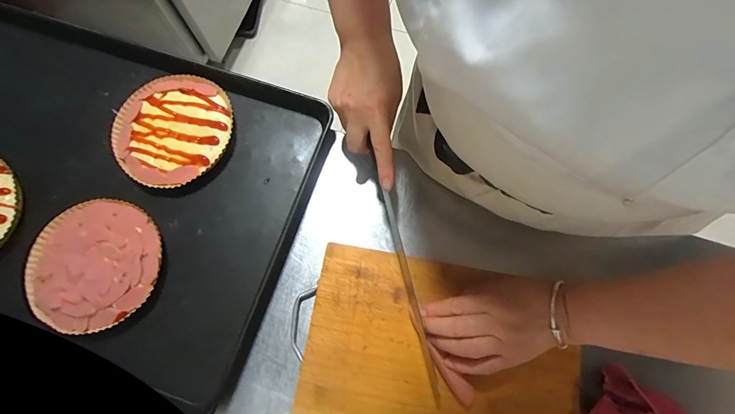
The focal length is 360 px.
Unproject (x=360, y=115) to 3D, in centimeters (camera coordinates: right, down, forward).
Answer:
(-0.7, -9.6, 37.3)

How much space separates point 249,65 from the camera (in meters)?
1.53

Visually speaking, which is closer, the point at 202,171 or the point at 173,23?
the point at 202,171

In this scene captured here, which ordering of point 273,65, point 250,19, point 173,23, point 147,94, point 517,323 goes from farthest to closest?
point 273,65, point 250,19, point 173,23, point 147,94, point 517,323

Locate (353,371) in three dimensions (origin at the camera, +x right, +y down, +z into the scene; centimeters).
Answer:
(-1.5, 17.7, 38.1)

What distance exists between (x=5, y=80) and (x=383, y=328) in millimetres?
646

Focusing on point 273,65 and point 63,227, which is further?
point 273,65

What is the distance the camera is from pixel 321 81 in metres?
1.74

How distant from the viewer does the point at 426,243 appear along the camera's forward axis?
431 millimetres

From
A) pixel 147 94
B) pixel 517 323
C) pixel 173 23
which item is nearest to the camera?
pixel 517 323

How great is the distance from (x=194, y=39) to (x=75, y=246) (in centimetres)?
112.2

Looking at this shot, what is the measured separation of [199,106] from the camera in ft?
1.50

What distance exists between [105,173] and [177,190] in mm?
107

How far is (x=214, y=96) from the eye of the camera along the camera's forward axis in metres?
0.46

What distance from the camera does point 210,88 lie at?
18.26 inches

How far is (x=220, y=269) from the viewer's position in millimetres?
418

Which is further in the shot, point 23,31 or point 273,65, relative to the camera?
point 273,65

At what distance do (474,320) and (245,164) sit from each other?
0.32m

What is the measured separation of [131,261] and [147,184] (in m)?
0.10

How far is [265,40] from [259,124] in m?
1.30

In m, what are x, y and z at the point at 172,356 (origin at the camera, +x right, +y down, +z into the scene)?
(-0.217, 0.167, 0.396)

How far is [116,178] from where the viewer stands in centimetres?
45.4

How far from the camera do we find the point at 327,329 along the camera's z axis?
1.277 ft
